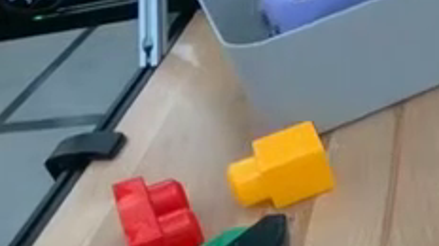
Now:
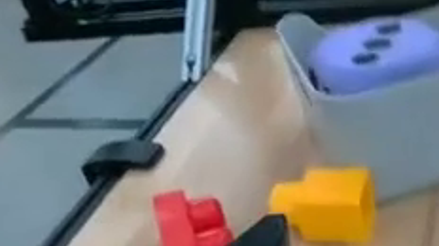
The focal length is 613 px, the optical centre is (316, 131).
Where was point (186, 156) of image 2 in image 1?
[148, 142]
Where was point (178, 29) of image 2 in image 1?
[133, 15]
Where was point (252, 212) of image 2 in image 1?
[215, 192]
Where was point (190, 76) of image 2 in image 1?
[148, 62]
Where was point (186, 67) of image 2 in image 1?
[143, 52]
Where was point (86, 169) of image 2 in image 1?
[49, 165]
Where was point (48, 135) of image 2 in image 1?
[28, 137]
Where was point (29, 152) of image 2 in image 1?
[10, 156]
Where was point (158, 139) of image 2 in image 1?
[119, 128]
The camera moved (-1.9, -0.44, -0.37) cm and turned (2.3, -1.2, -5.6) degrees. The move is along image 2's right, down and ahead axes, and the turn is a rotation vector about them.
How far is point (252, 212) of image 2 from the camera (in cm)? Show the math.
Match in image 1: (215, 192)
Lens distortion: small
Without the rotation = (215, 192) rotated by (-2.3, 1.2, 5.6) degrees = (221, 207)
Shift in x = 221 - 252 = -31 px
Pixels from centre = 221 - 316 = -95 px
Depth = (focal length · move right - pixels from centre · move ahead) / shift = (613 · (-1.9) - (-95) · (-0.37)) / (-31) = (-1164.7 - 35.15) / (-31) = -1199.85 / (-31) = 38.7 cm
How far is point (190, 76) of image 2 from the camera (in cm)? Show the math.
Match in image 1: (148, 62)
Lens distortion: small
Without the rotation = (148, 62) rotated by (-2.3, 1.2, 5.6) degrees = (169, 72)
Shift in x = 169 - 190 = -21 px
Pixels from centre = 169 - 316 = -147 px
Depth = (focal length · move right - pixels from centre · move ahead) / shift = (613 · (-1.9) - (-147) · (-0.37)) / (-21) = (-1164.7 - 54.39) / (-21) = -1219.09 / (-21) = 58.1 cm
